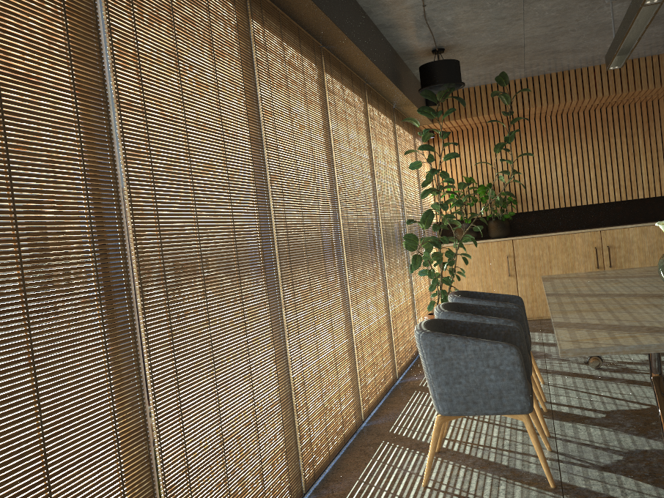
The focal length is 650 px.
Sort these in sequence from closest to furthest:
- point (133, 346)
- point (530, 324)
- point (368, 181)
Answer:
1. point (133, 346)
2. point (368, 181)
3. point (530, 324)

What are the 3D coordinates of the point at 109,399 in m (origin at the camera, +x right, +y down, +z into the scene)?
(-0.76, 0.52, 2.21)

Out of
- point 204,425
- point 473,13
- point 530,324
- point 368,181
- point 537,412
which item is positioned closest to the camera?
point 204,425

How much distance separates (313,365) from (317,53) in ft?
7.96

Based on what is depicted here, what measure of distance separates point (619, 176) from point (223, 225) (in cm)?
839

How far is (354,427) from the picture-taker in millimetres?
4971

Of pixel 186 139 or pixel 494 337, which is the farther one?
pixel 494 337

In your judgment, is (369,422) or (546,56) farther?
(546,56)

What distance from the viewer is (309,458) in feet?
13.1

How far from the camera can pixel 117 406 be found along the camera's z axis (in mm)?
2249

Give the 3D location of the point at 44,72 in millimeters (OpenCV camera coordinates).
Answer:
(-923, -565, 2091)

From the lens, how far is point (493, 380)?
369 cm

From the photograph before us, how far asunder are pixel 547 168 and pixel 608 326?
24.2 feet

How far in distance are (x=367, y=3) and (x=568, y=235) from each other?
5.46 meters

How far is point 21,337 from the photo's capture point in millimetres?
1865

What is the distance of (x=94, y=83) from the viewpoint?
233 centimetres

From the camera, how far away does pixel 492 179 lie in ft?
34.9

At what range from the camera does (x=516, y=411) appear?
12.1ft

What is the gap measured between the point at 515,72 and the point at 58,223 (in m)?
7.82

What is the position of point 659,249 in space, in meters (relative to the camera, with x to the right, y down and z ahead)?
(4.65, 0.01, 9.25)

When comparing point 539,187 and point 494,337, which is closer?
point 494,337

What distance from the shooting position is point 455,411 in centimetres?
379

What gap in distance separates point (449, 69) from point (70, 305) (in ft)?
19.0
